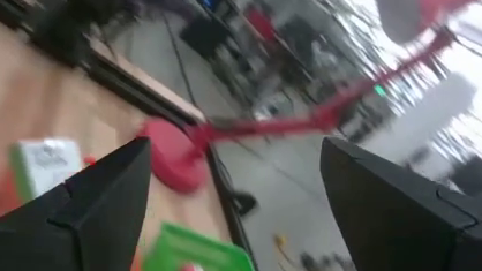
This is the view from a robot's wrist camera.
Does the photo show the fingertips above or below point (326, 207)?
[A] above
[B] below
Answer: A
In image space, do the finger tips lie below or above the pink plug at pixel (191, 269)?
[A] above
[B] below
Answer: A
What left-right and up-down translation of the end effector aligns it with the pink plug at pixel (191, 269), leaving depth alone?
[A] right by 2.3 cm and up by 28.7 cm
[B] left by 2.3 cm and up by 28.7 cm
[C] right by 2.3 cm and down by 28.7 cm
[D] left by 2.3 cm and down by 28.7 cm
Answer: D
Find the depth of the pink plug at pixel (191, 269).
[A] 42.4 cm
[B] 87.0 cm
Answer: A
